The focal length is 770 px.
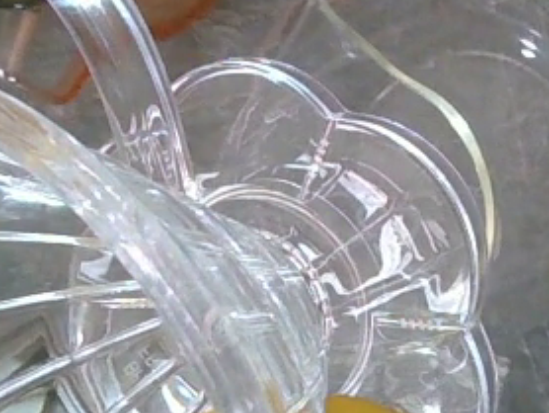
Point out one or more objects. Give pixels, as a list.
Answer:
- clear glass server [480,143]

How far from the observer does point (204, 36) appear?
0.336m

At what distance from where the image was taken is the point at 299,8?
0.311 m

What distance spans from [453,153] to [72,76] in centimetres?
16.3

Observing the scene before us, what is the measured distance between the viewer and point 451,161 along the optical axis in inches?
11.23

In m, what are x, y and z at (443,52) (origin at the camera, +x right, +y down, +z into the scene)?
(0.063, -0.058, 0.283)

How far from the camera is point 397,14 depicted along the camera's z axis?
29.0 cm

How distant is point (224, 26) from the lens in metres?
0.330

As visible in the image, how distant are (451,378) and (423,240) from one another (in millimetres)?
47

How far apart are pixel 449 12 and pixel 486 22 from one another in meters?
0.015

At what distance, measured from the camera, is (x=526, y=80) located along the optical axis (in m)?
0.269

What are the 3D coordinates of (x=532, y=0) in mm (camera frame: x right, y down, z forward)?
(92, -73, 264)

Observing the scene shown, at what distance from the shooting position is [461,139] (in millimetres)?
284

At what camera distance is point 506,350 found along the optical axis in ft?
0.940
